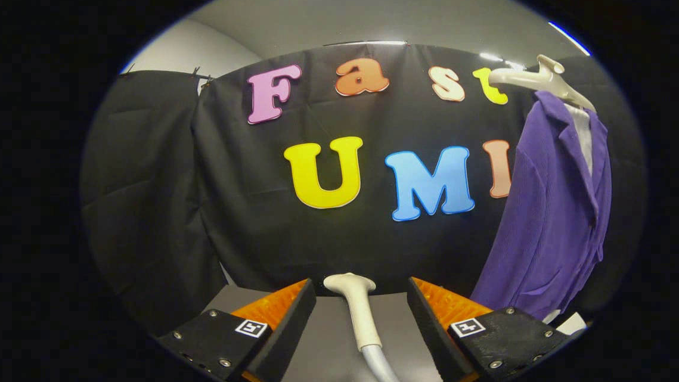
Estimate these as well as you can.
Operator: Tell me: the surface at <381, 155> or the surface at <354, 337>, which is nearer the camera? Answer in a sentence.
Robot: Comparing the surface at <381, 155> and the surface at <354, 337>, the smaller distance from the camera belongs to the surface at <354, 337>.
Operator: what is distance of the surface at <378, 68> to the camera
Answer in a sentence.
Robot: Looking through the camera, the surface at <378, 68> is about 27.6 in away.
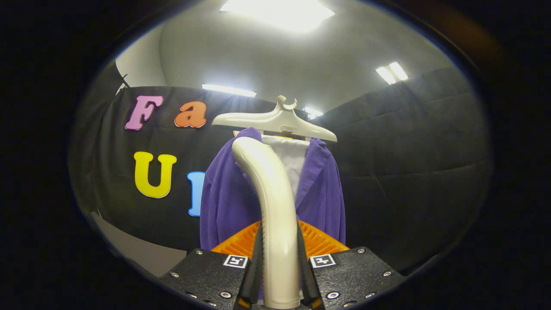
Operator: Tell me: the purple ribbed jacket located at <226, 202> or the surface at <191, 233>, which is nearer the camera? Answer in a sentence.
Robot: Comparing the purple ribbed jacket located at <226, 202> and the surface at <191, 233>, the smaller distance from the camera belongs to the purple ribbed jacket located at <226, 202>.
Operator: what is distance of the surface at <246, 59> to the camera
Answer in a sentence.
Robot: Looking through the camera, the surface at <246, 59> is about 61.2 in away.
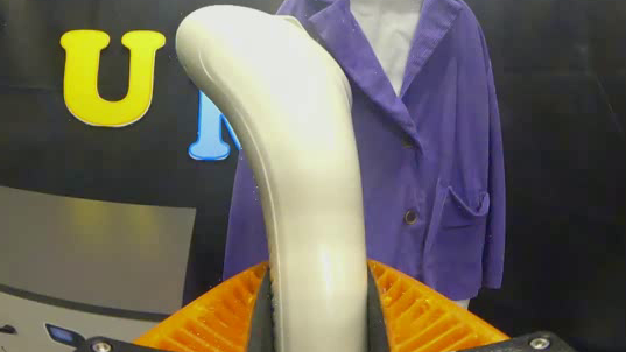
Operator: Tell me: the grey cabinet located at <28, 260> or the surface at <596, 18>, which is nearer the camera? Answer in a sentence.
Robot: Comparing the grey cabinet located at <28, 260> and the surface at <596, 18>, the smaller distance from the camera belongs to the grey cabinet located at <28, 260>.
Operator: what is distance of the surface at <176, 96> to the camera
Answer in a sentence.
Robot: Looking through the camera, the surface at <176, 96> is about 38.7 in away.
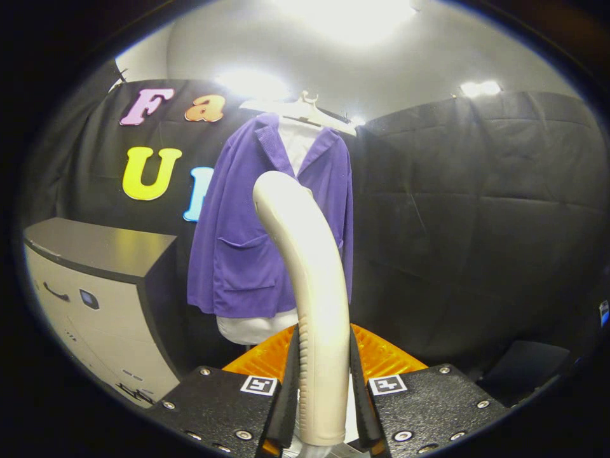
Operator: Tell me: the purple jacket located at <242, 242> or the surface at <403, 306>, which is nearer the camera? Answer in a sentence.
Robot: Comparing the purple jacket located at <242, 242> and the surface at <403, 306>, the smaller distance from the camera belongs to the purple jacket located at <242, 242>.
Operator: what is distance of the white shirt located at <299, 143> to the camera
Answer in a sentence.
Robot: Looking through the camera, the white shirt located at <299, 143> is about 20.5 in away.
